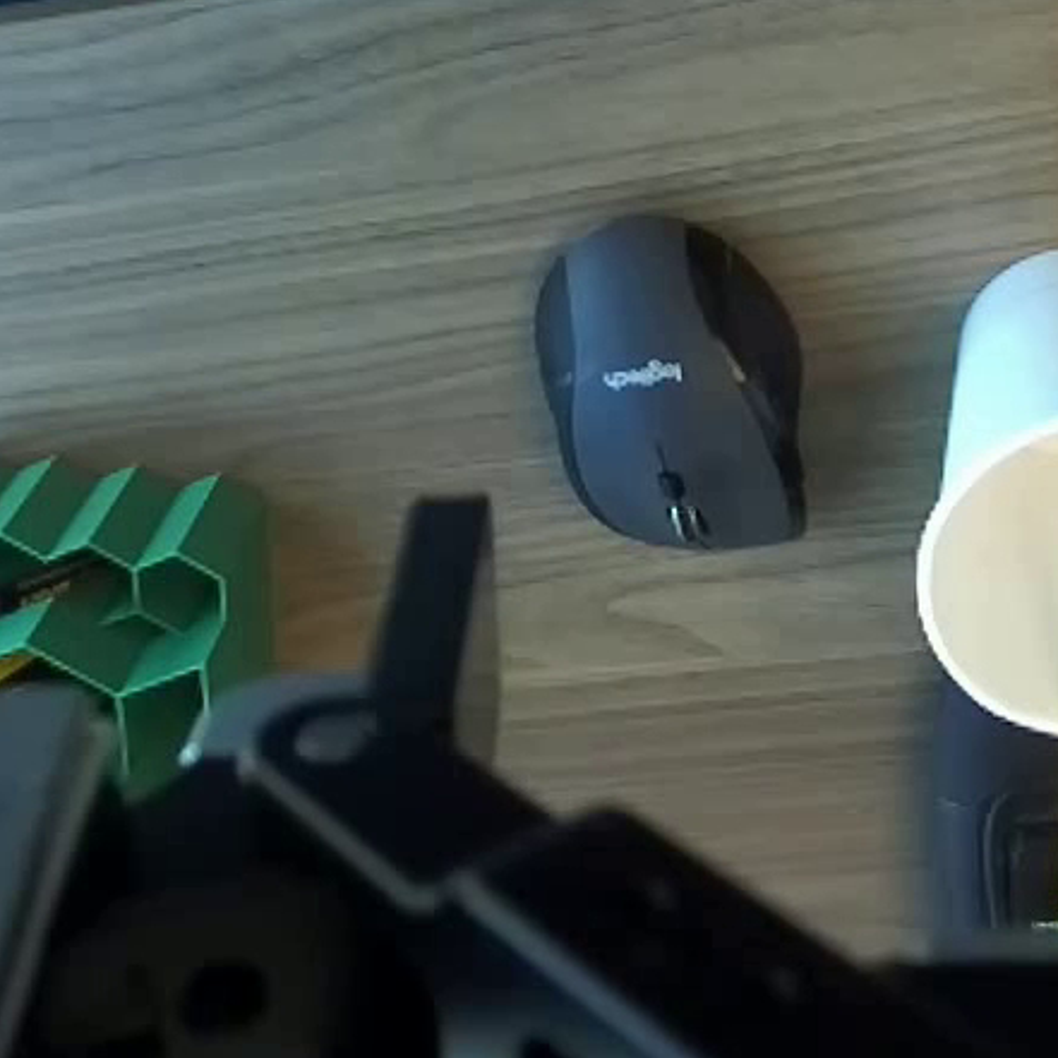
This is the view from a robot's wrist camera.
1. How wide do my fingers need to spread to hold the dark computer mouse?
Around 7 cm
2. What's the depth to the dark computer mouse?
Around 45 cm
